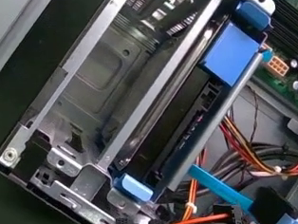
> How far away does the disk at (202, 113) sit from the point where this was shot?
Approximately 7.8 inches.
> How far away does the surface at (112, 3) sit from the point where this was shot?
Approximately 6.7 inches.
> How far away does the surface at (118, 137) sit from the point where this was shot?
Approximately 7.4 inches.
> How far away does the surface at (97, 149) sit from the point where this was shot?
Approximately 9.7 inches.
> How far away does the surface at (69, 154) sit from the point where this was shot?
Approximately 7.5 inches.
